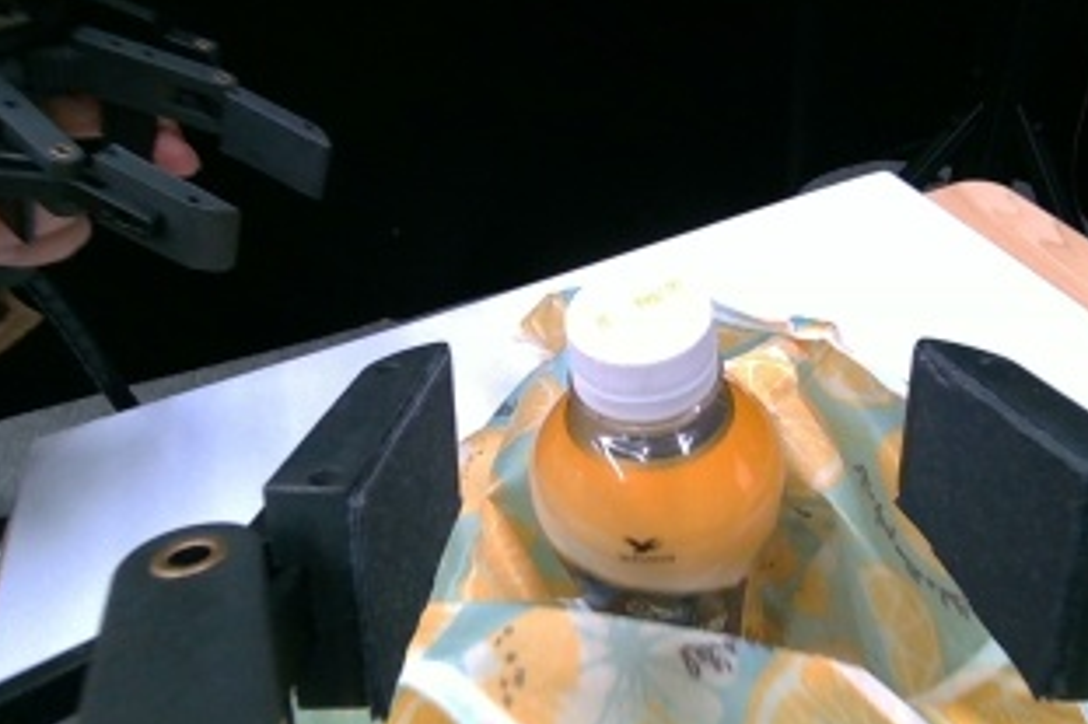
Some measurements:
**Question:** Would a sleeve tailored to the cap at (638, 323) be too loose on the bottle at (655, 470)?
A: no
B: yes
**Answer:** A: no

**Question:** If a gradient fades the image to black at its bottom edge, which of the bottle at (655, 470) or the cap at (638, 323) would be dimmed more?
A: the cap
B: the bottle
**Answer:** B: the bottle

